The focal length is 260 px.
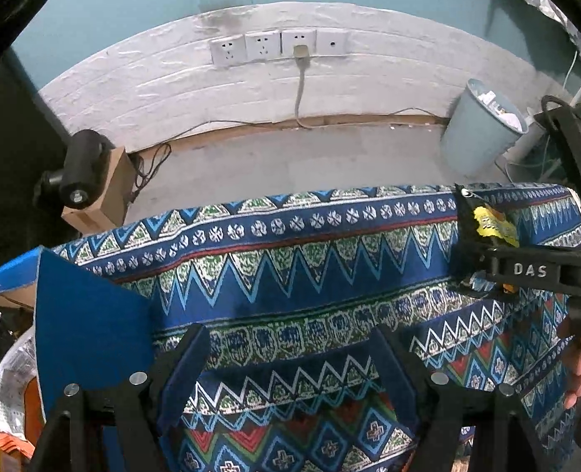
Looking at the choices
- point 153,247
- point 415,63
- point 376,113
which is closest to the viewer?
point 153,247

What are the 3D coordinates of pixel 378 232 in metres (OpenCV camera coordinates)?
(0.068, -0.004, 0.191)

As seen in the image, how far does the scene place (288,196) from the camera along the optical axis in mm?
193

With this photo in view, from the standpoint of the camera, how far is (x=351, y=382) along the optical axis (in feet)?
0.503

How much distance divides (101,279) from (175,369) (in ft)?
0.295

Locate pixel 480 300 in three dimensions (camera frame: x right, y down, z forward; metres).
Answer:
(0.177, 0.055, 0.184)

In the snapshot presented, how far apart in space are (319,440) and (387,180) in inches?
27.15

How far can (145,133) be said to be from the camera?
65.0 centimetres

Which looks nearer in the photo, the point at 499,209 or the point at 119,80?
the point at 499,209

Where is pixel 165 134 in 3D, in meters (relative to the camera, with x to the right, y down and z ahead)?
(-0.383, -0.322, 0.678)

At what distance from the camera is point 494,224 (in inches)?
6.34

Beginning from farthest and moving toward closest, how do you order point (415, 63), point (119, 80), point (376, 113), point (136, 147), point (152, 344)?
point (376, 113)
point (136, 147)
point (415, 63)
point (119, 80)
point (152, 344)

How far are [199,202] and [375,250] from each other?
1.893ft

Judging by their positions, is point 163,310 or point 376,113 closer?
point 163,310

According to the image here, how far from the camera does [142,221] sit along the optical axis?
197 mm

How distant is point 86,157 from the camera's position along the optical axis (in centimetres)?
50.5

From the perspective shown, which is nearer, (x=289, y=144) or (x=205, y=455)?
(x=205, y=455)

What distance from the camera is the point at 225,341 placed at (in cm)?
15.1

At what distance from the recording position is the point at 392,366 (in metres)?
0.079

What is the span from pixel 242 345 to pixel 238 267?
0.175ft

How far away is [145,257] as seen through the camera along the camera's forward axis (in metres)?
0.185

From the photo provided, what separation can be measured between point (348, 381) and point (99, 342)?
0.161 metres

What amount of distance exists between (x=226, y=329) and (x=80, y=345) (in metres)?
0.093
